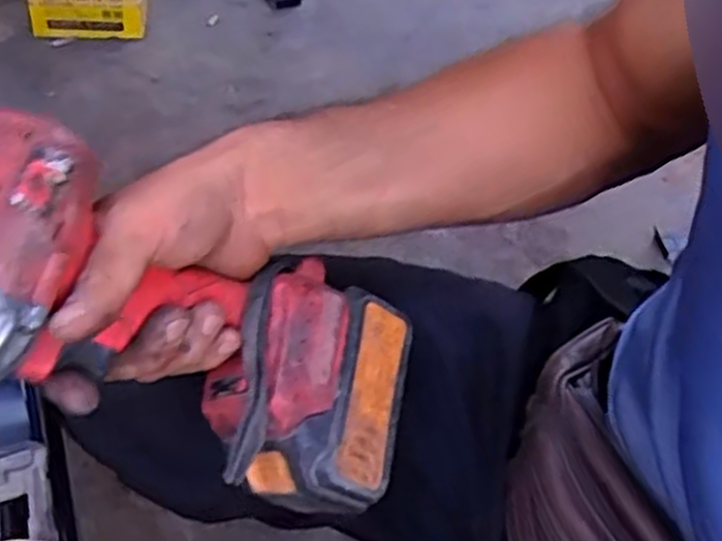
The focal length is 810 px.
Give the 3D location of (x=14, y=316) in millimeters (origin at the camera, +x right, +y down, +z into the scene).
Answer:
(-133, 17, 311)

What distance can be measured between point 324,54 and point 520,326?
105.9 centimetres

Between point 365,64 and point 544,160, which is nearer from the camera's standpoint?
point 544,160

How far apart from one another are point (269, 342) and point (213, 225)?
0.069 meters

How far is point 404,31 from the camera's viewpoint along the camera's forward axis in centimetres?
159.3

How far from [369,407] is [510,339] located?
5.71 inches

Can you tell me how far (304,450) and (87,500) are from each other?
52.5 cm

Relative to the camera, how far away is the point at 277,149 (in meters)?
0.406

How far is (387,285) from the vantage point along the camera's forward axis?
1.791 ft

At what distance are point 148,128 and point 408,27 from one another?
60.2 centimetres

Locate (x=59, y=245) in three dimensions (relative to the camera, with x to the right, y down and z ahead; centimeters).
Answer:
(-12.5, -1.1, 33.3)

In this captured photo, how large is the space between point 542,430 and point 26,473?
12.62 inches

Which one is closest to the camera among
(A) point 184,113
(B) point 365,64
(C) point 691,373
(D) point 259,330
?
(C) point 691,373

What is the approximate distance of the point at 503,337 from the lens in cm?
54.1

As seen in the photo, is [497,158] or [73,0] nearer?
[497,158]

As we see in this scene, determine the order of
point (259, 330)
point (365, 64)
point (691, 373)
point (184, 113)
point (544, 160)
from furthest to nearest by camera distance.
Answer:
point (365, 64), point (184, 113), point (544, 160), point (259, 330), point (691, 373)

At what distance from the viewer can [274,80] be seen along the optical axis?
1.412m

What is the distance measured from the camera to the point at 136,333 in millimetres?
370

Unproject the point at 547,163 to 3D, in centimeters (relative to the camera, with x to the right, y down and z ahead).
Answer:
(10.4, -6.0, 45.1)

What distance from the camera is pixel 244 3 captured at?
1.607 meters

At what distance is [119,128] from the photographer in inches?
50.28

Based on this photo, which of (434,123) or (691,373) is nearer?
(691,373)

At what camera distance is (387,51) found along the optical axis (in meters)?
1.567
